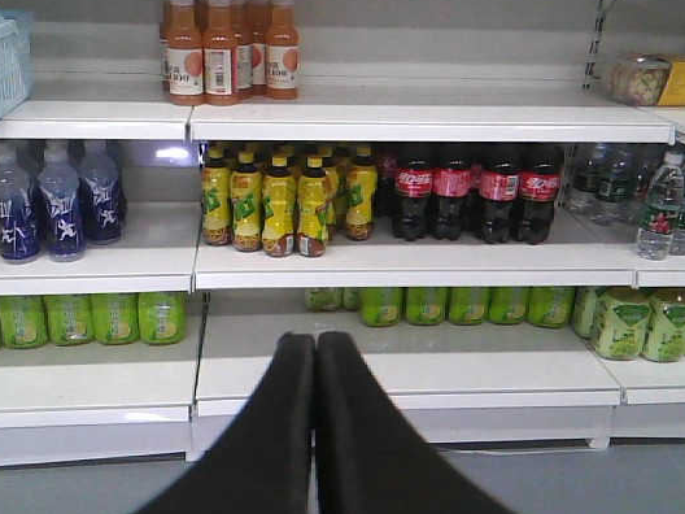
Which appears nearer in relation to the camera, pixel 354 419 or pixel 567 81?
pixel 354 419

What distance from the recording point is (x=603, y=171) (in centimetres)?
152.4

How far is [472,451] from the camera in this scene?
57.31 inches

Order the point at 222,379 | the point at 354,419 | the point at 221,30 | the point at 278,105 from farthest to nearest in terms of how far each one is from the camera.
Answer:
the point at 222,379, the point at 278,105, the point at 221,30, the point at 354,419

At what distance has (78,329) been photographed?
1418 millimetres

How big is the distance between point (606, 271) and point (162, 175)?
1.000 metres

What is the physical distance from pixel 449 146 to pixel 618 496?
2.593 feet

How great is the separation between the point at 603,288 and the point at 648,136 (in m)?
0.391

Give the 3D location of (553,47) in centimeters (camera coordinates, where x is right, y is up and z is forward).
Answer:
(47.9, 47.9, 147.0)

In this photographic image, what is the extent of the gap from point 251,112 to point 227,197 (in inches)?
8.23

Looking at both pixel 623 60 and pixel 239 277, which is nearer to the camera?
pixel 239 277

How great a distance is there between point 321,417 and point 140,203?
1.500 meters

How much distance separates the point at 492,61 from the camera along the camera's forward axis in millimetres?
1470

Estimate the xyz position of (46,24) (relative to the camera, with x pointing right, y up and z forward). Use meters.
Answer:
(-0.624, 0.491, 1.311)

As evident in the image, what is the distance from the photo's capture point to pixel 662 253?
1.382 meters

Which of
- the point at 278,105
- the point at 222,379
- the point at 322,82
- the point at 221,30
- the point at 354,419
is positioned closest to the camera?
the point at 354,419

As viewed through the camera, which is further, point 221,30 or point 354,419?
point 221,30

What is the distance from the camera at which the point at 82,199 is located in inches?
49.93

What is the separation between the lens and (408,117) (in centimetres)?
119.0

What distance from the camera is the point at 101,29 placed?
52.33 inches

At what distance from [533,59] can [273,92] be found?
62.3 cm

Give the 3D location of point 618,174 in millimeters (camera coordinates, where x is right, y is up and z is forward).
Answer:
(629, 190, 1499)

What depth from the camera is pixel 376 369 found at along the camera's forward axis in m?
1.413
